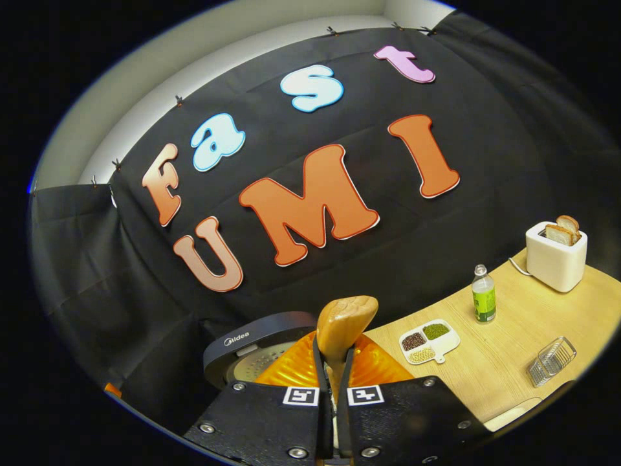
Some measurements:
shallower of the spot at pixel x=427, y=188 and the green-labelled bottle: the green-labelled bottle
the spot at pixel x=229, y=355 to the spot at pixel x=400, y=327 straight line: 23.7in
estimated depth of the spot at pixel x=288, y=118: 22.3in
